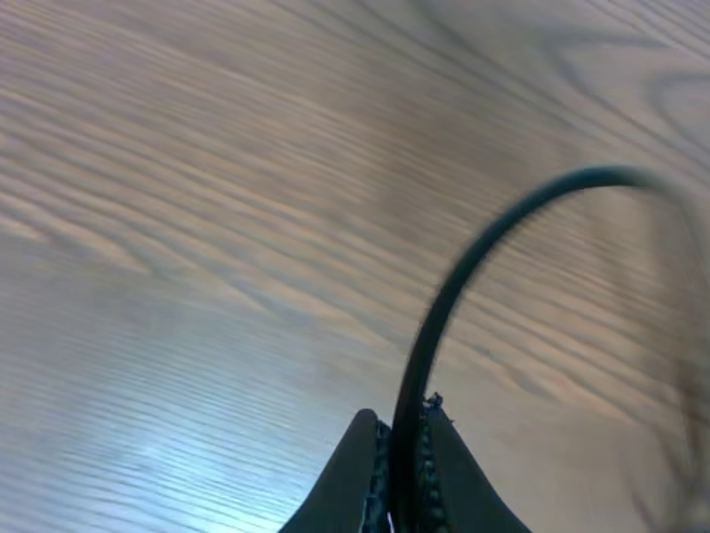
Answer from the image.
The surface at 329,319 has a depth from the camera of 31cm.
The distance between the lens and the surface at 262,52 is 32cm.
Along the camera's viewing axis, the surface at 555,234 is 33cm out.
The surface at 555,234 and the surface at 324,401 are 20cm apart.
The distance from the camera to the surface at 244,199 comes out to 31cm.
